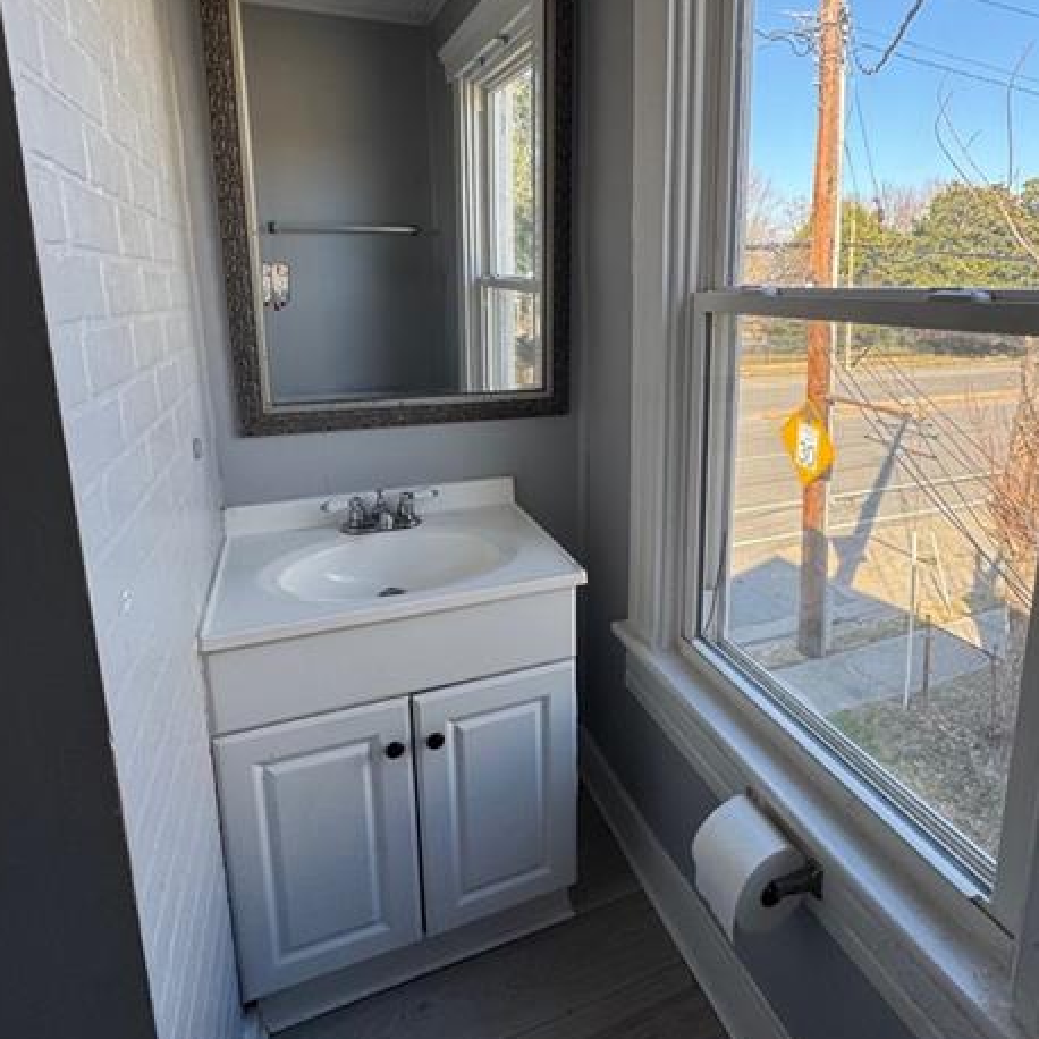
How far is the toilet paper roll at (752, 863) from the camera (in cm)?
100.3
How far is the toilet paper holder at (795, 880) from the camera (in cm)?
98.8
